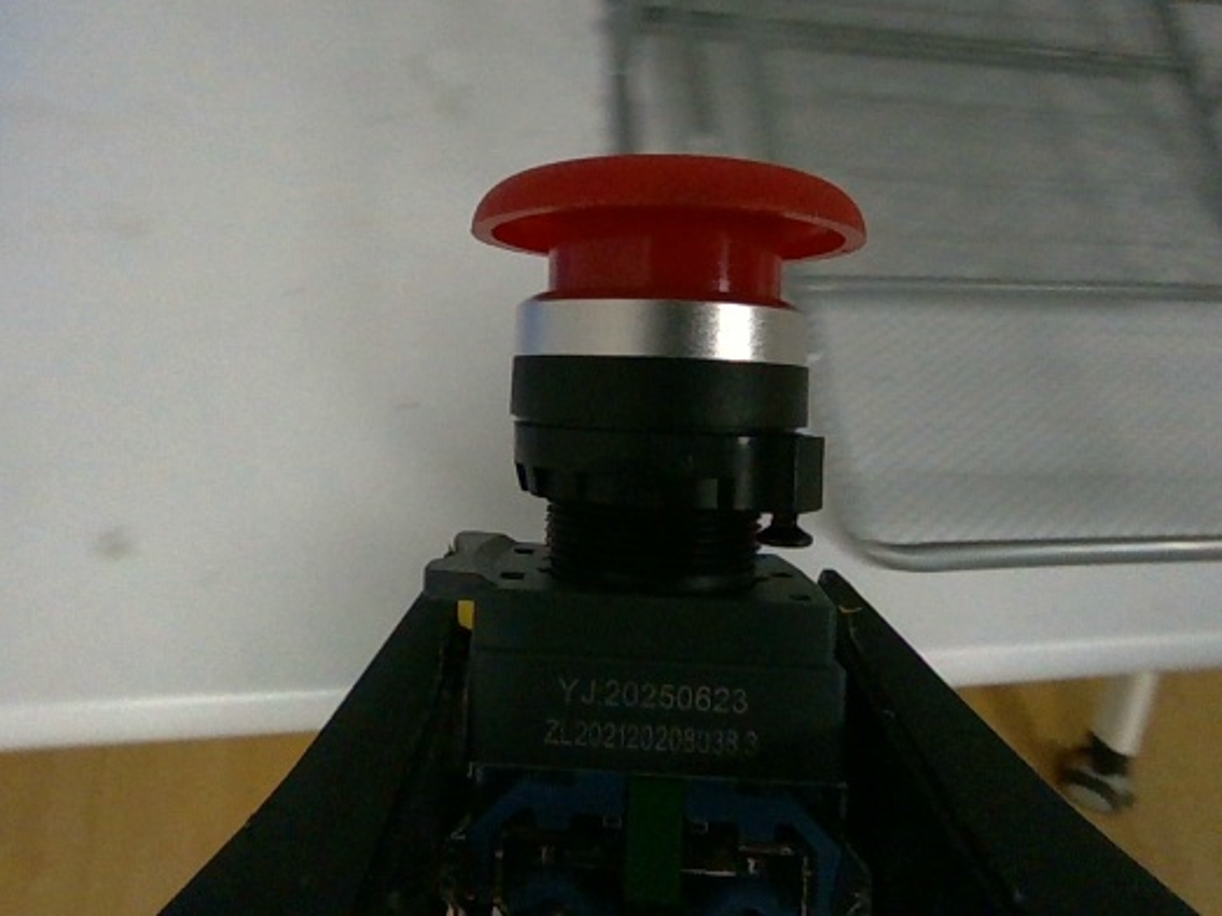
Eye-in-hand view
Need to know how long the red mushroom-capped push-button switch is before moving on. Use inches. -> 1.4 inches.
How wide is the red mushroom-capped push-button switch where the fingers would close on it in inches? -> 0.5 inches.
